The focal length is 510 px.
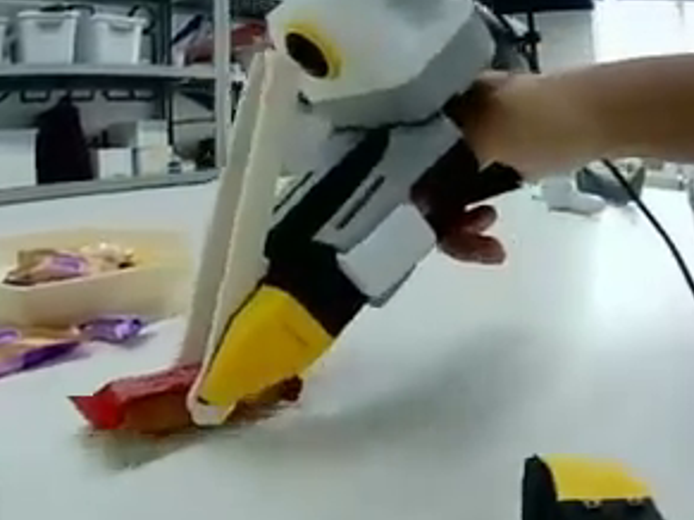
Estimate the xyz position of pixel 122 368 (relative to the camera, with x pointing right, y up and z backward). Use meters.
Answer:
(-0.112, -0.056, -0.233)

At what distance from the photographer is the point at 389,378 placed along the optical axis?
240 millimetres

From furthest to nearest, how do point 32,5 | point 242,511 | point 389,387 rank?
point 32,5, point 389,387, point 242,511

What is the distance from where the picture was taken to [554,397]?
0.716 feet

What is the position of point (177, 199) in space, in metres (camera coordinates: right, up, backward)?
(-0.356, 0.129, -1.017)

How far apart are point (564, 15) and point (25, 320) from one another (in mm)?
6006

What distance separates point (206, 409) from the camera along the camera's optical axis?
16.7 cm

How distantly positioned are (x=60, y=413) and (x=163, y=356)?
7.4 centimetres

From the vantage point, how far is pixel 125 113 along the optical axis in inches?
108.88

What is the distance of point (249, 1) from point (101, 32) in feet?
3.750

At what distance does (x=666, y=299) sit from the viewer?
35.5cm

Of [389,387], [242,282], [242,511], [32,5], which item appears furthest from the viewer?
[32,5]

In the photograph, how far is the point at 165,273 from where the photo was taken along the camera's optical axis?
0.310 meters

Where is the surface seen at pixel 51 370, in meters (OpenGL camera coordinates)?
(-0.149, -0.059, -0.221)

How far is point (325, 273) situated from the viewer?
0.531 feet

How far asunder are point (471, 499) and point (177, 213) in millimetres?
729

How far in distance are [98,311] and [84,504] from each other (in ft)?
0.542

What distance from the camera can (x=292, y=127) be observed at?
0.174 m

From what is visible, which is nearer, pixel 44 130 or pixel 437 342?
pixel 437 342

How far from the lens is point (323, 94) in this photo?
0.630 feet

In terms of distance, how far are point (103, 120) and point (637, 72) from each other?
299.7 centimetres

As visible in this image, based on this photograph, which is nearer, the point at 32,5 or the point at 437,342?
the point at 437,342

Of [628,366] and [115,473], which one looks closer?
[115,473]
